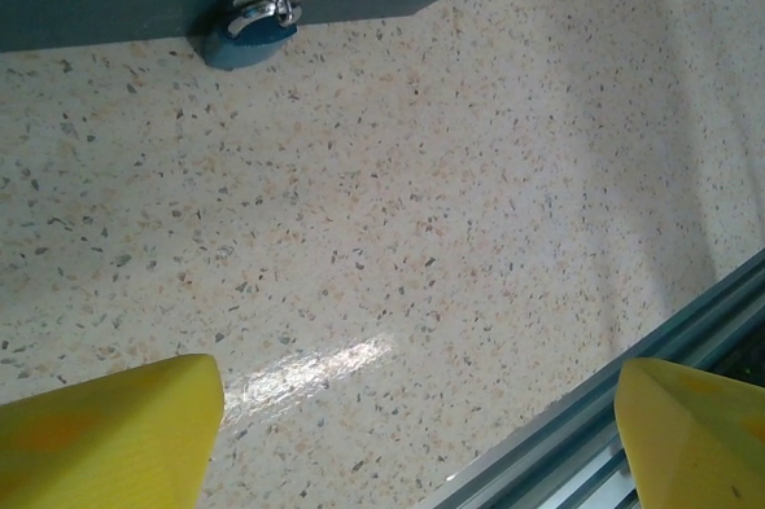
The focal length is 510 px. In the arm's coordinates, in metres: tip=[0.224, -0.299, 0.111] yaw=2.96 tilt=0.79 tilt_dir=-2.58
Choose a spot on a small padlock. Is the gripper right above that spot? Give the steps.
Small padlock: pixel (249, 36)
Going straight down, the gripper lands at: (248, 302)
Gap right in the picture ≈ -0.010 m
Gap up in the picture ≈ 0.083 m
Picture right, in the arm's axes = (cos(yaw), sin(yaw)) = (cos(2.96), sin(2.96)) = (-0.984, 0.181)
Picture up, in the arm's axes = (-sin(yaw), cos(yaw)) = (-0.181, -0.984)
Move = gap right · picture right + gap up · picture up = -0.010 · (-0.984, 0.181) + 0.083 · (-0.181, -0.984) = (-0.005, -0.083) m
Goal = tip + move = (0.224, -0.299) + (-0.005, -0.083) = (0.219, -0.382) m
Length of the move = √((-0.005)² + (-0.083)²) = 0.083 m
Lined up (within 0.02 m)? 0.083 ≥ 0.02, so no
